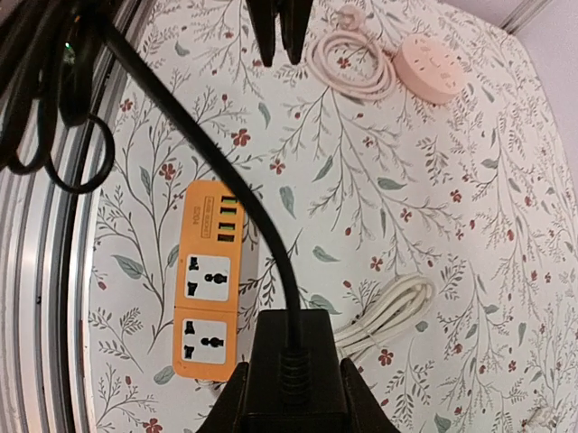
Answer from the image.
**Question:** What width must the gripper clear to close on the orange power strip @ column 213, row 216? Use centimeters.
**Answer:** 4.8

